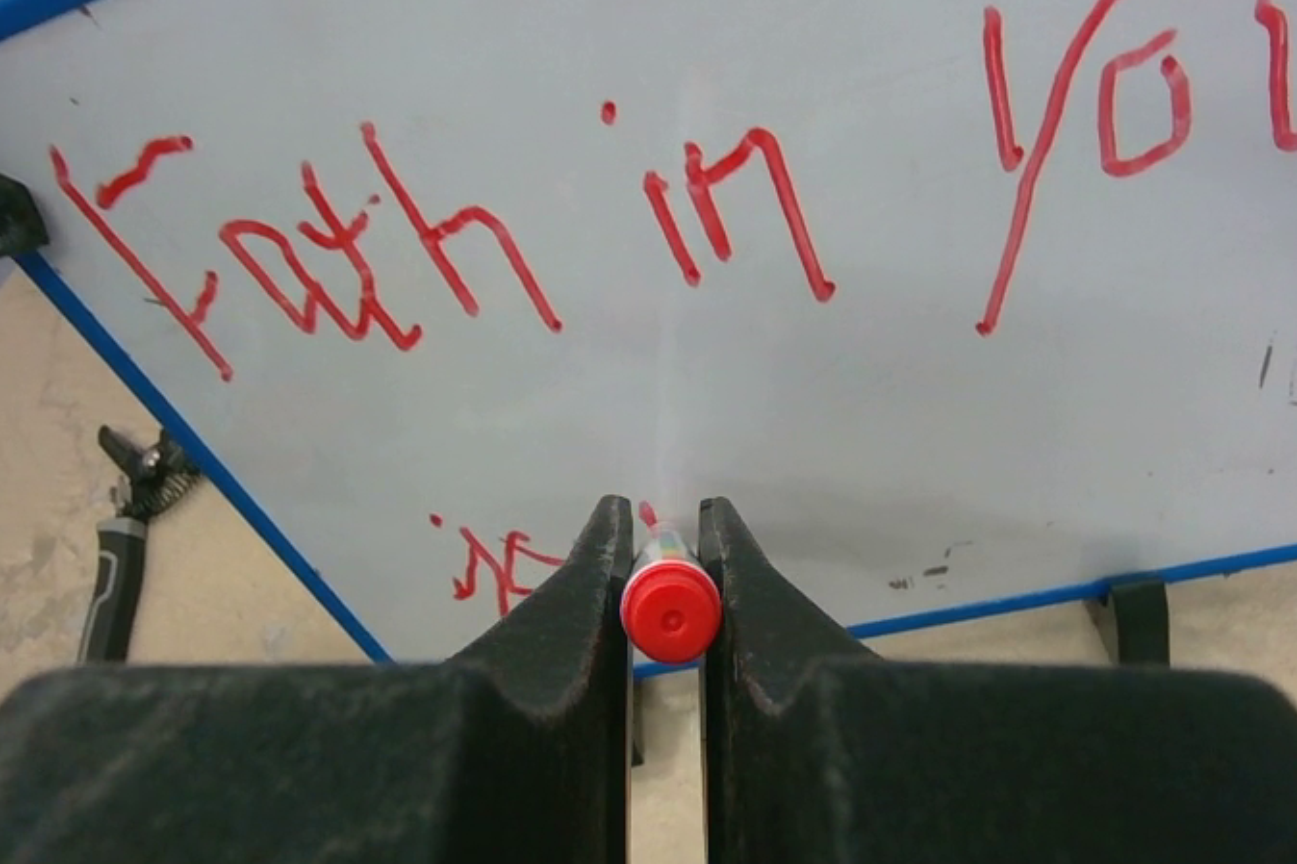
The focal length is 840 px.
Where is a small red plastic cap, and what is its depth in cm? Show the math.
Location: (670, 599)
Edge pixels: (671, 562), (671, 662)
Apparent span = 662 - 562 = 100 px
Real span ~ 1.1 cm
Distance from the camera = focal length * real span / apparent span = 840 * 1.1 / 100 = 9.2 cm
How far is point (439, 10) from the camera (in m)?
0.141
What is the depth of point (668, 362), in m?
0.183
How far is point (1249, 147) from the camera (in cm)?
14.9
